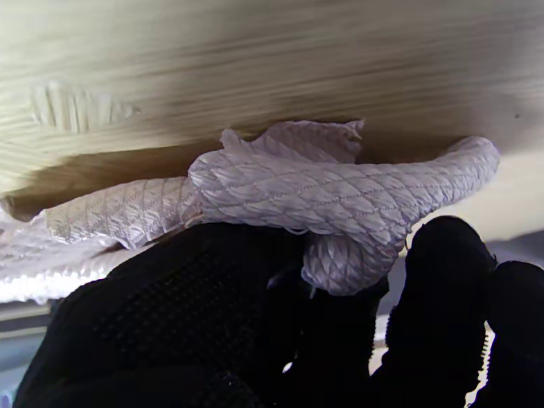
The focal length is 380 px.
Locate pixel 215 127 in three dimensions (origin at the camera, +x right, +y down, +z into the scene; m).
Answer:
(-0.011, -0.015, 0.079)

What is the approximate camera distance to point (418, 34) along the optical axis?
5.9 cm

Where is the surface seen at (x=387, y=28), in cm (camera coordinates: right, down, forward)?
(1.7, -2.6, 5.7)

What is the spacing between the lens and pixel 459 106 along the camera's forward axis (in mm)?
87

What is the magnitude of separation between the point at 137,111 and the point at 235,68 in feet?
0.068

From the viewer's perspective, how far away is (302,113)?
7.9cm

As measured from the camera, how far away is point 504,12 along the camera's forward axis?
0.057m

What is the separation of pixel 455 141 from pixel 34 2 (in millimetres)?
103

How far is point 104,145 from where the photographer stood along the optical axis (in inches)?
3.22

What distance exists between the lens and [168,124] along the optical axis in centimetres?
7.6

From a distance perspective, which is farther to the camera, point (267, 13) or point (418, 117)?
point (418, 117)

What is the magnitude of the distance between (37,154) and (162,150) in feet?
0.079

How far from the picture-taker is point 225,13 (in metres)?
0.050

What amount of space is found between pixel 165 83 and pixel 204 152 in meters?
0.028

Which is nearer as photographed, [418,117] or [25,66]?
[25,66]

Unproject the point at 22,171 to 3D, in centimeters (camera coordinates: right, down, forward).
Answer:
(-5.4, -0.7, 8.8)

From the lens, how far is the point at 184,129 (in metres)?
0.079

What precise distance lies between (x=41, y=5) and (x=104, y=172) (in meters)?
0.053

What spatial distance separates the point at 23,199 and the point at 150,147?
4.6cm

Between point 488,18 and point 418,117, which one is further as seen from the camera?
point 418,117

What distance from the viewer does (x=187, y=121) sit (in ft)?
0.251
